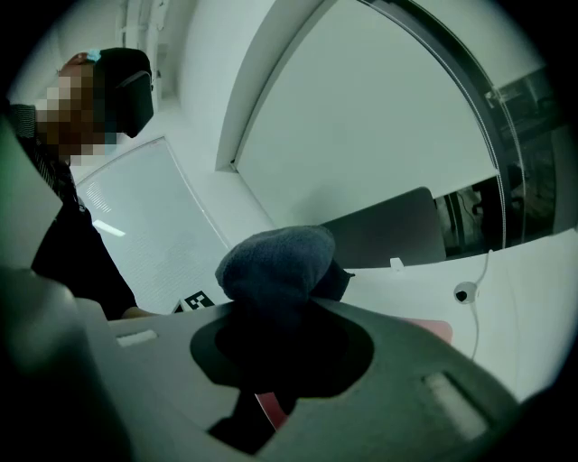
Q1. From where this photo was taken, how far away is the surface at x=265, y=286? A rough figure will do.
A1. I'd say 8 cm.

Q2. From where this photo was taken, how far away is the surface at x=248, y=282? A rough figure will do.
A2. I'd say 8 cm.

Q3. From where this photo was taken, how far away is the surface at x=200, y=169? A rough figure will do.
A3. I'd say 74 cm.

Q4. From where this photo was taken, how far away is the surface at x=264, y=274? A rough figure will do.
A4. I'd say 8 cm.

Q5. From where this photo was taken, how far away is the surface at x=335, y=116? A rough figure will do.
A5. I'd say 35 cm.

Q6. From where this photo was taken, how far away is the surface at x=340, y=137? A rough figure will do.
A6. I'd say 38 cm.

